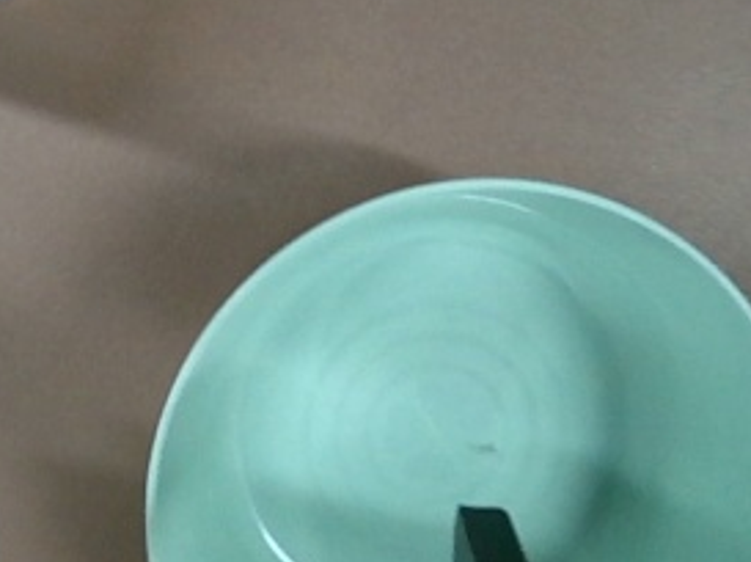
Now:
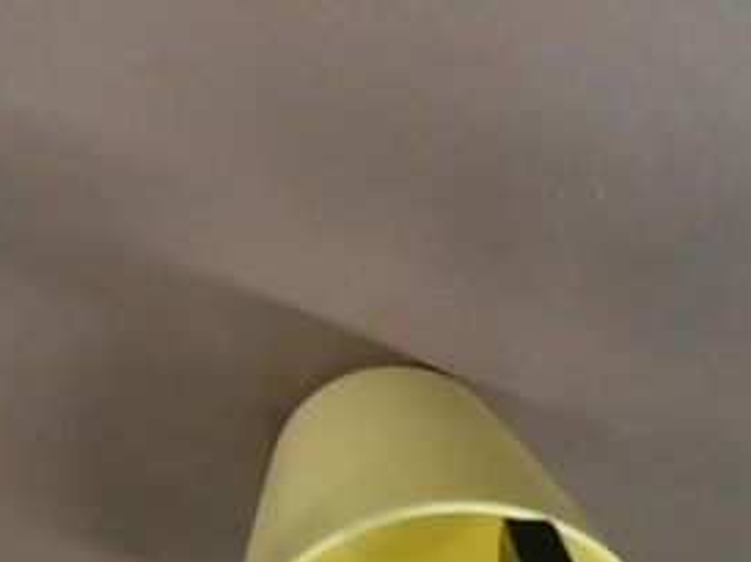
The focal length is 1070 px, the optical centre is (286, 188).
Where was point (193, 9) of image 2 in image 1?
out of view
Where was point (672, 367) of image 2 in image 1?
out of view
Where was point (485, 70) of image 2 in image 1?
out of view
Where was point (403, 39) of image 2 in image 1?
out of view
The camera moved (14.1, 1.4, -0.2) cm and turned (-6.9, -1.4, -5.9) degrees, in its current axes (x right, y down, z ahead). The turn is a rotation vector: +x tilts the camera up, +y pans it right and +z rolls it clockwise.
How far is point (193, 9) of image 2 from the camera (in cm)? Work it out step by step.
Match in image 1: out of view, so can't triangulate
Estimated depth ≈ 23.0 cm
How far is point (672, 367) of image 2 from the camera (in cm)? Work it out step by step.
Match in image 1: out of view, so can't triangulate
Estimated depth ≈ 25.1 cm
